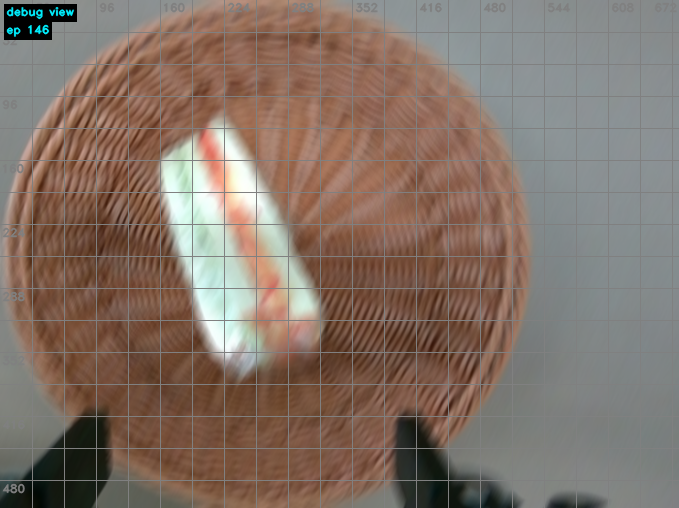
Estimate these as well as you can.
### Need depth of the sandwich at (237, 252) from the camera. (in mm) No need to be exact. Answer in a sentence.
In this image, the depth of the sandwich at (237, 252) is roughly 218 millimeters.

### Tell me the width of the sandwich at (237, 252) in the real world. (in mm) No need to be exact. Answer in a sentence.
The span of the sandwich at (237, 252) from edge to edge is 52 millimeters.

